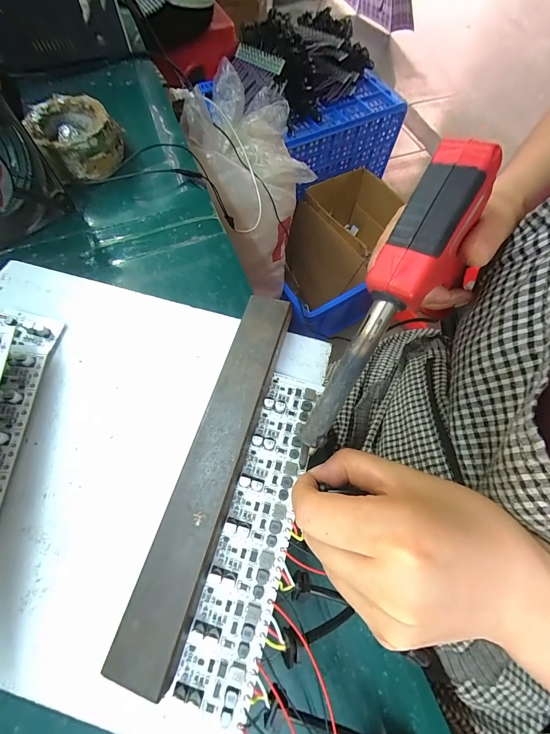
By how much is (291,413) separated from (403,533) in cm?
9.7

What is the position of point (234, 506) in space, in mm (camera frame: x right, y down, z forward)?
(-23, 79, 173)

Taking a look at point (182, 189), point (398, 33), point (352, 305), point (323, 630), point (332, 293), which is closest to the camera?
point (323, 630)

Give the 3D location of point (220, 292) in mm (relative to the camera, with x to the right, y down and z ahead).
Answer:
(-49, -66, 273)

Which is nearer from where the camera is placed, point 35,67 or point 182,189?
point 182,189

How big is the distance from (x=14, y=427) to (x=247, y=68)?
1.06m

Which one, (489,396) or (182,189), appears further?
(182,189)

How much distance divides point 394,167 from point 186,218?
1.47 m

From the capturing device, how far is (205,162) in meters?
0.53

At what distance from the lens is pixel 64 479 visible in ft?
0.58

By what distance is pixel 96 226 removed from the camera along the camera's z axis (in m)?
0.30

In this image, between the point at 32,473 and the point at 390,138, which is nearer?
the point at 32,473

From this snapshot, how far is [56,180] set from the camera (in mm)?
276

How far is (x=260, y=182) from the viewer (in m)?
0.64

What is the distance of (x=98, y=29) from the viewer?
367 mm

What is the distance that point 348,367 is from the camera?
0.16 meters

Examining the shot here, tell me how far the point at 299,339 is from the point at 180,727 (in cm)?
20.8

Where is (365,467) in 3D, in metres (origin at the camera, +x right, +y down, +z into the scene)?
(0.048, 0.053, 0.161)

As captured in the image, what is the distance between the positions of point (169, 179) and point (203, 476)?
30.4 centimetres

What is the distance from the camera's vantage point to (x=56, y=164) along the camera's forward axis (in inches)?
11.61

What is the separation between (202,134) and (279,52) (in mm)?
443

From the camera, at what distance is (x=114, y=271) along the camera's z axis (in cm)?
27.6

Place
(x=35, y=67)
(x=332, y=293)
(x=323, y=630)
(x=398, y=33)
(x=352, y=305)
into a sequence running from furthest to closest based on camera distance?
1. (x=398, y=33)
2. (x=332, y=293)
3. (x=352, y=305)
4. (x=35, y=67)
5. (x=323, y=630)
